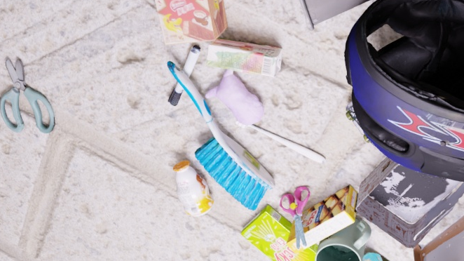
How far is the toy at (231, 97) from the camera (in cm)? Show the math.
Edges: (218, 83), (261, 120)
Real size parallel to the image plane ~ 10.1 cm
Size in the image = sqrt((261 - 218)**2 + (120 - 83)**2) = 57 px
Focal length ~ 640 px
Depth = focal length * real size / size in the image = 640 * 10.1 / 57 = 113.4 cm
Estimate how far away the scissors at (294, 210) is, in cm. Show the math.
Edges: (302, 185), (297, 249)
Real size parallel to the image plane ~ 11.7 cm
Size in the image = sqrt((302 - 297)**2 + (249 - 185)**2) = 64 px
Depth = focal length * real size / size in the image = 640 * 11.7 / 64 = 117.0 cm
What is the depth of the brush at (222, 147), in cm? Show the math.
Edges: (167, 63), (271, 188)
Real size parallel to the image plane ~ 30.2 cm
Size in the image = sqrt((271 - 167)**2 + (188 - 63)**2) = 163 px
Depth = focal length * real size / size in the image = 640 * 30.2 / 163 = 118.6 cm
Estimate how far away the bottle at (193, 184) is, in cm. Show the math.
Edges: (180, 161), (201, 215)
Real size parallel to the image plane ~ 11.3 cm
Size in the image = sqrt((201 - 180)**2 + (215 - 161)**2) = 58 px
Depth = focal length * real size / size in the image = 640 * 11.3 / 58 = 124.7 cm
